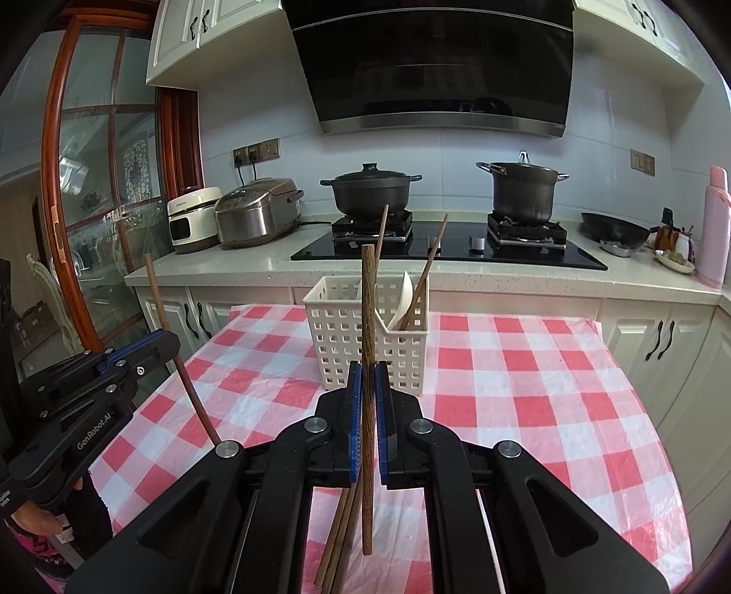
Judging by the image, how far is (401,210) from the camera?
31.41 inches

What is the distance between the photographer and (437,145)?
93.4 centimetres

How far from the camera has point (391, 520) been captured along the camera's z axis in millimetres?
212

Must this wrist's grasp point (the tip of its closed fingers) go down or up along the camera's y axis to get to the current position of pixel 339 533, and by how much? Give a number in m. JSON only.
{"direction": "down", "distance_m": 0.182}

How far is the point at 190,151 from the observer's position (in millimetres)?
1087

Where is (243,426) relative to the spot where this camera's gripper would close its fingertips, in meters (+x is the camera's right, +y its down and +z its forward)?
(-0.169, 0.133, 0.202)

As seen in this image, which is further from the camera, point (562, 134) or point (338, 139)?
point (338, 139)

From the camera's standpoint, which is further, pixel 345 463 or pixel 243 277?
pixel 243 277

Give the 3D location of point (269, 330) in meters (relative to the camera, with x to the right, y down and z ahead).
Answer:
(-0.207, 0.059, 0.569)

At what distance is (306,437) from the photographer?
69 millimetres

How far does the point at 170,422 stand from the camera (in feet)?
1.067

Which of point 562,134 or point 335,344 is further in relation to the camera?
point 562,134

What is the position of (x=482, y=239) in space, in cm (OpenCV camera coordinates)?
(26.2, -14.4, 59.4)

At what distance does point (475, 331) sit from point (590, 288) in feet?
0.939

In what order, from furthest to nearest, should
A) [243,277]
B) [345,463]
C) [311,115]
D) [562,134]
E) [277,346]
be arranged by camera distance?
1. [311,115]
2. [562,134]
3. [243,277]
4. [277,346]
5. [345,463]

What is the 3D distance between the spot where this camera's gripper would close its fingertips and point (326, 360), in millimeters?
251

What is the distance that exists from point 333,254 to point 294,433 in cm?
62.6

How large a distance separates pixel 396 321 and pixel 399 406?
0.279 m

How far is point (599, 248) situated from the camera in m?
0.660

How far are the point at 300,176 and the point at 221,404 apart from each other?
1.014 meters

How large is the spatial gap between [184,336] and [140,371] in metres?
0.894

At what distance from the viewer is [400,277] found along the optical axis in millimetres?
381

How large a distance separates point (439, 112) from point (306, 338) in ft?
2.765

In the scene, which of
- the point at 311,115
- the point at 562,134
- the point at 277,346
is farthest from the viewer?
the point at 311,115

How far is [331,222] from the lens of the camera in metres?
1.119

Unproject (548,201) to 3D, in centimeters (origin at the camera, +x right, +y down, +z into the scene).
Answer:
(50.0, -27.8, 62.8)

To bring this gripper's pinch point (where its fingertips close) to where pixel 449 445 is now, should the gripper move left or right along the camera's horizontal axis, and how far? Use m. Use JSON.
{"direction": "right", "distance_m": 0.020}
